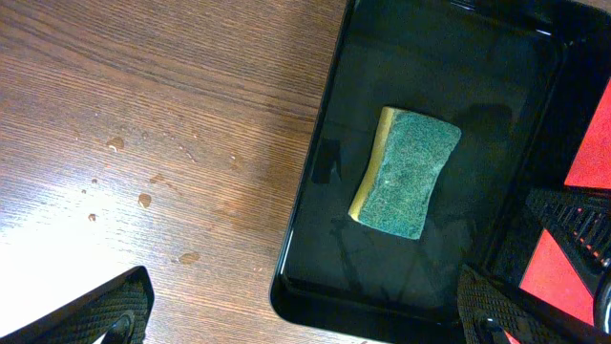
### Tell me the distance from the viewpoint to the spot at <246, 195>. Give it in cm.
From the lens, the spot at <246, 195> is about 26.2 centimetres away.

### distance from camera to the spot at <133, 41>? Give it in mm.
The distance from the camera to the spot at <133, 41> is 237 millimetres.

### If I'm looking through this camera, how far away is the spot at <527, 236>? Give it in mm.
Relative to the camera, the spot at <527, 236> sits at a depth of 244 millimetres.

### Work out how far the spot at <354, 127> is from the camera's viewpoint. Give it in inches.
The z-distance from the camera to the spot at <354, 127> is 10.0 inches.

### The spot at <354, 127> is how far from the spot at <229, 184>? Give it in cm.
A string stretched from the spot at <229, 184> to the spot at <354, 127> would measure 11.4 centimetres.

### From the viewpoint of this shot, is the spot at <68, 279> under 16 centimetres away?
No.

